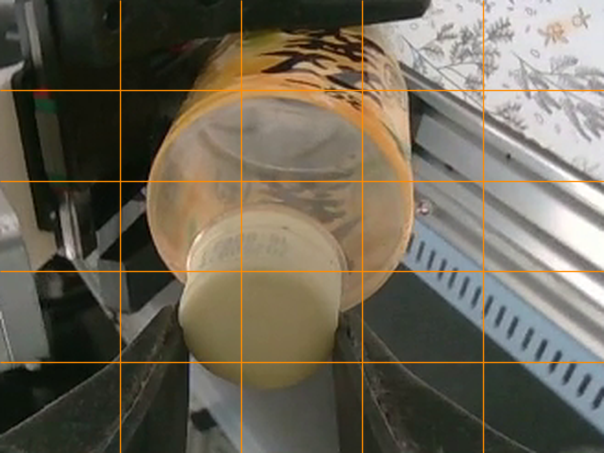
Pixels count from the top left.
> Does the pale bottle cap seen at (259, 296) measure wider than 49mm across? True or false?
False
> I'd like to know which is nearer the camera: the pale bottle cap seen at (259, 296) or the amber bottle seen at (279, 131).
Of the pale bottle cap seen at (259, 296) and the amber bottle seen at (279, 131), the one in front from the camera's view is the pale bottle cap.
